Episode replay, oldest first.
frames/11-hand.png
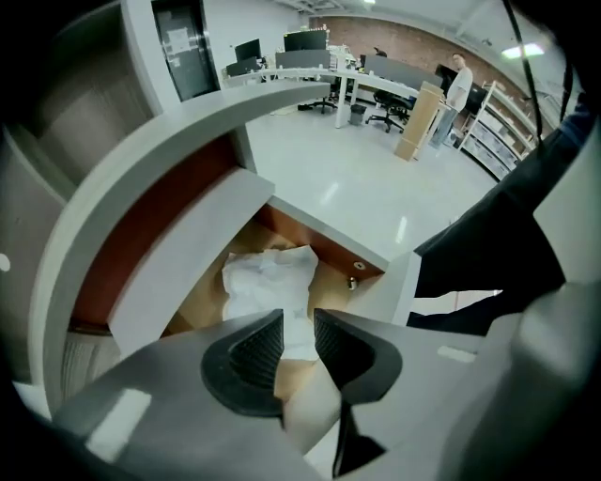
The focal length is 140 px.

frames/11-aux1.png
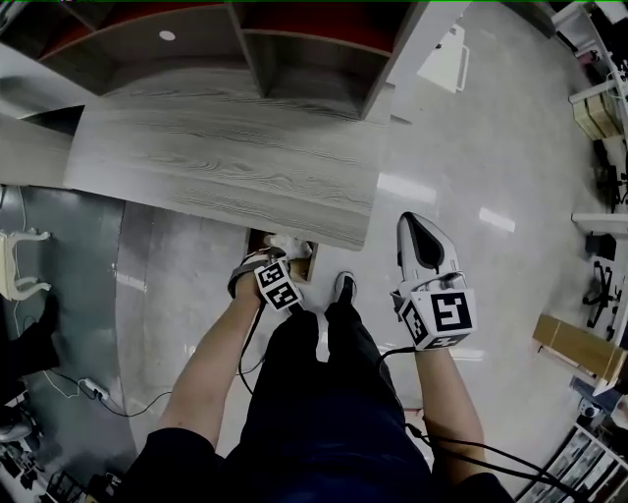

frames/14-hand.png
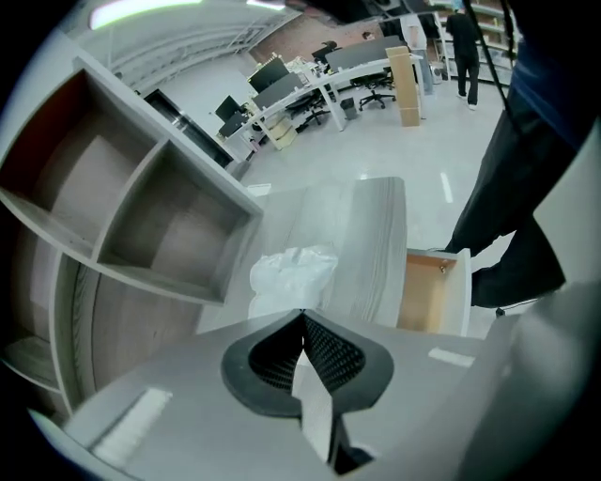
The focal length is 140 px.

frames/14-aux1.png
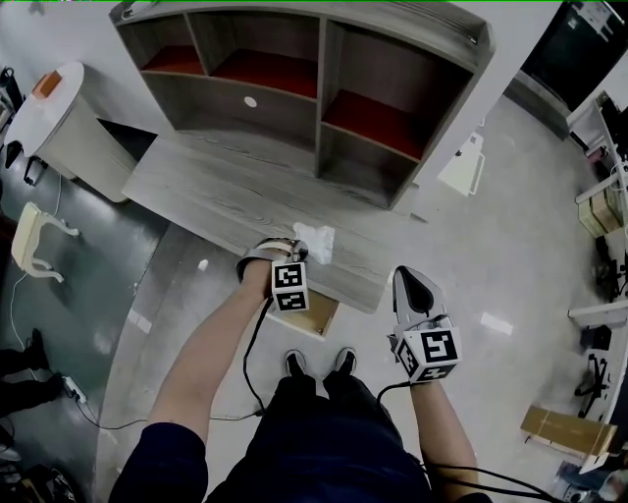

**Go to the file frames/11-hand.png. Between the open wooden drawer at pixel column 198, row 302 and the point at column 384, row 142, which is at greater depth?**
point at column 384, row 142

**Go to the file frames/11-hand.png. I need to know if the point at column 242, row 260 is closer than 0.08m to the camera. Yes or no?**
no

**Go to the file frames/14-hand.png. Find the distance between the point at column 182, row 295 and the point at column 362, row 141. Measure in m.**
1.919

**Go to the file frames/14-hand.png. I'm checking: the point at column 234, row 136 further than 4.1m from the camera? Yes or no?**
no

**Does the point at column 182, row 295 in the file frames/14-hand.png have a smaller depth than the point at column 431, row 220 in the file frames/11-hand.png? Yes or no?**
yes

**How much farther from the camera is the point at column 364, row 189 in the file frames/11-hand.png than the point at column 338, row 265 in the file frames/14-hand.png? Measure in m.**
0.800

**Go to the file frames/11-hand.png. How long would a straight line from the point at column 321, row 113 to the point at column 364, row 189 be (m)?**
2.024

